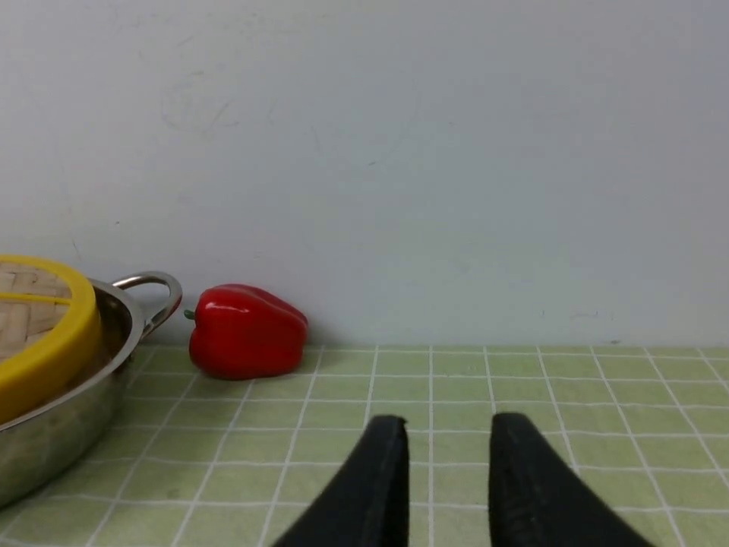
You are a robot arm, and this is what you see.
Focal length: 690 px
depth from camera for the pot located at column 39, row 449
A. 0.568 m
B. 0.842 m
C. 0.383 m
C. 0.383 m
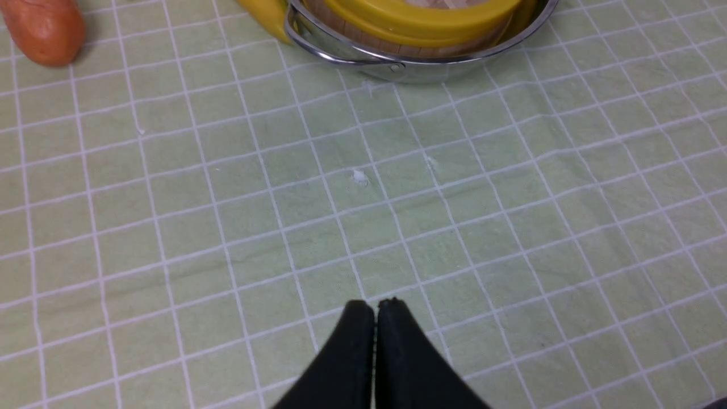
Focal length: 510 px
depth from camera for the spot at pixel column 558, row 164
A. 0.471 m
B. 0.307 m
A. 0.471 m
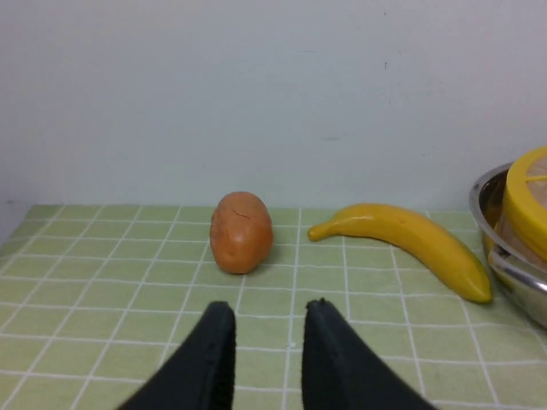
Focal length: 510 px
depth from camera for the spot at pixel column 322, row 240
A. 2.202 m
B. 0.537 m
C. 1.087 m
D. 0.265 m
B. 0.537 m
